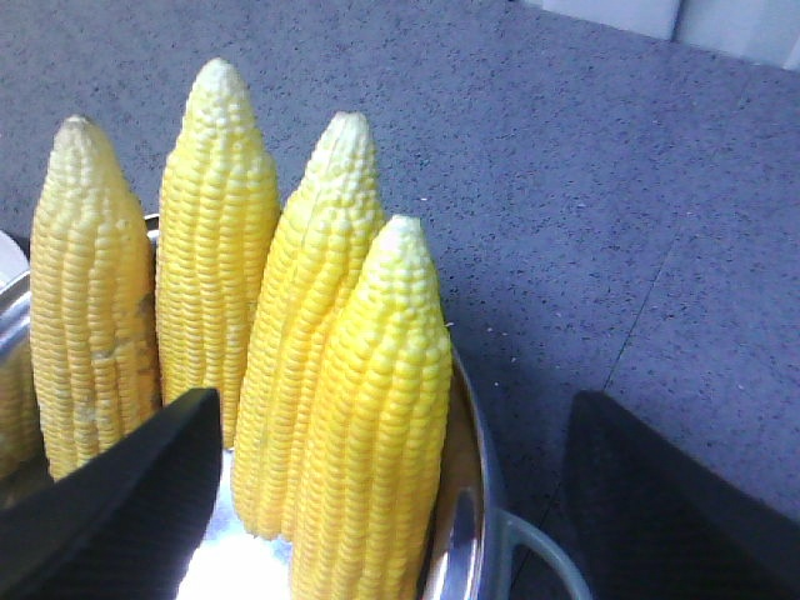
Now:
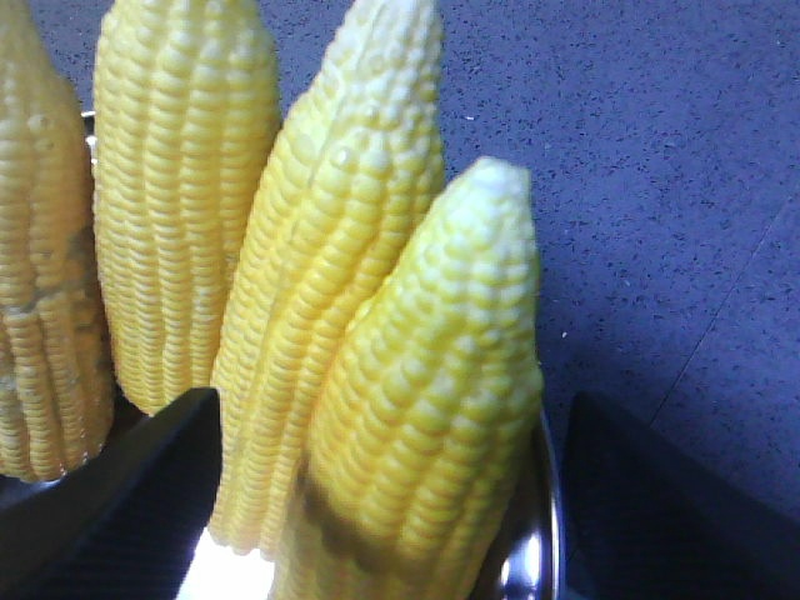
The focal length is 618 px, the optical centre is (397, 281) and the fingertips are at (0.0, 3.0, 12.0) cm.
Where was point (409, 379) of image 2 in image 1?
[368, 342]
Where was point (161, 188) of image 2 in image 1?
[206, 258]
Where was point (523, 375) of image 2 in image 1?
[434, 338]
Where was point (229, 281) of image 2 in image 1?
[251, 320]
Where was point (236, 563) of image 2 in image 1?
[264, 552]
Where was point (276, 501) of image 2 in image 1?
[293, 481]
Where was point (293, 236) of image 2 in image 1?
[294, 278]
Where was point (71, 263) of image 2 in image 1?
[138, 320]
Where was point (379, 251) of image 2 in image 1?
[349, 283]
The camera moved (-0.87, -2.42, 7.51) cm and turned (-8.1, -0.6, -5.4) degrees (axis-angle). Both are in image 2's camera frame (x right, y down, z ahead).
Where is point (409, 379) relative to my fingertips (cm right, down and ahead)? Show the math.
Match in image 1: (368, 342)
Lens distortion: small
Without the rotation = (368, 342) rotated by (8.1, 0.6, 5.4) degrees = (373, 252)
Shift in y = 252 - 379 = -127 px
Pixels from centre = 252 - 281 = -29 px
Depth = (focal length * move down - pixels from centre * move ahead) / shift = (618 * (-2.42) - (-29) * 7.51) / (-127) = (-1495.56 - (-217.79)) / (-127) = -1277.77 / (-127) = 10.1 cm
Right of the camera = (x - centre x) * depth / focal length = (409 - 397) * 10.1 / 618 = 0.2 cm
Down from the camera = (y - centre y) * depth / focal length = (379 - 281) * 10.1 / 618 = 1.6 cm
From the fingertips = (right, down, depth) - fingertips = (0.2, 1.6, 10.1) - (0.0, 3.0, 12.0) = (0.2, -1.4, -1.9) cm
Between the fingers? no
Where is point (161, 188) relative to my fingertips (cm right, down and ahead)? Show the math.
Match in image 1: (206, 258)
Lens distortion: small
Without the rotation = (206, 258) rotated by (8.1, 0.6, 5.4) degrees = (217, 152)
Shift in x = 217 - 161 = 56 px
Pixels from centre = 217 - 397 = -180 px
Depth = (focal length * move right - pixels from centre * move ahead) / shift = (618 * (-0.87) - (-180) * 7.51) / 56 = (-537.66 - (-1351.8)) / 56 = 814.14 / 56 = 14.5 cm
Right of the camera = (x - centre x) * depth / focal length = (161 - 397) * 14.5 / 618 = -5.5 cm
Down from the camera = (y - centre y) * depth / focal length = (188 - 281) * 14.5 / 618 = -2.2 cm
From the fingertips = (right, down, depth) - fingertips = (-5.5, -2.2, 14.5) - (0.0, 3.0, 12.0) = (-5.5, -5.2, 2.5) cm
Between the fingers? no
